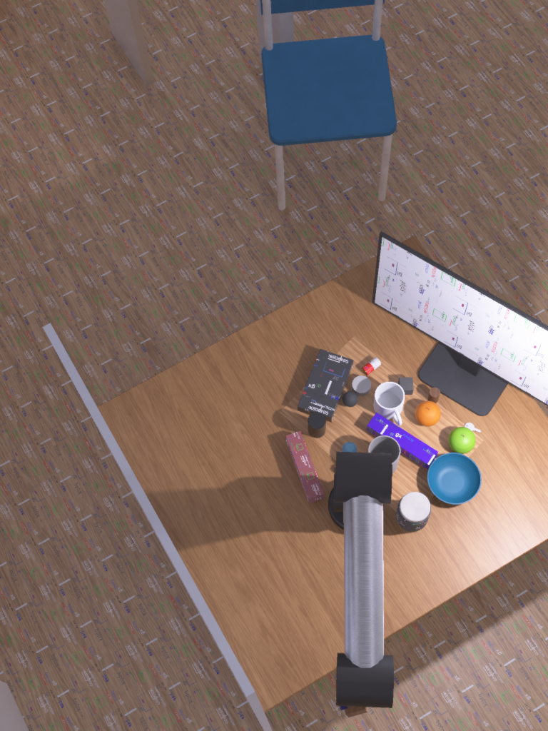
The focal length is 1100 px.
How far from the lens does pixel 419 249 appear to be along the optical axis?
316.3 centimetres

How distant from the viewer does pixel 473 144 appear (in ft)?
13.990

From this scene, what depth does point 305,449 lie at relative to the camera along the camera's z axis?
2900 mm

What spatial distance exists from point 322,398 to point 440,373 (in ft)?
1.097

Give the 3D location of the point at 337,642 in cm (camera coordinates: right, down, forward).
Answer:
(15.7, 68.9, 274.6)

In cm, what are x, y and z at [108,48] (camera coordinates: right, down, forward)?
(-67.7, -129.2, 450.1)

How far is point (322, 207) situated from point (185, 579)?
2.192 meters

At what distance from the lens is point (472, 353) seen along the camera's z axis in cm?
286.8

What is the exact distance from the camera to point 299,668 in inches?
107.25

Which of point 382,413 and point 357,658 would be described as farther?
point 382,413

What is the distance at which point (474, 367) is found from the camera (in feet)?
9.686

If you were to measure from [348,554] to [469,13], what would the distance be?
2.909 meters

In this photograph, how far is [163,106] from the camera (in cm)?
438.2

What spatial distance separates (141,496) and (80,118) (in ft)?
7.962

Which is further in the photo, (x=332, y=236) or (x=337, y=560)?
(x=332, y=236)

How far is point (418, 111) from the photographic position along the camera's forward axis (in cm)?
433.1

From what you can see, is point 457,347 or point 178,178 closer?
point 457,347
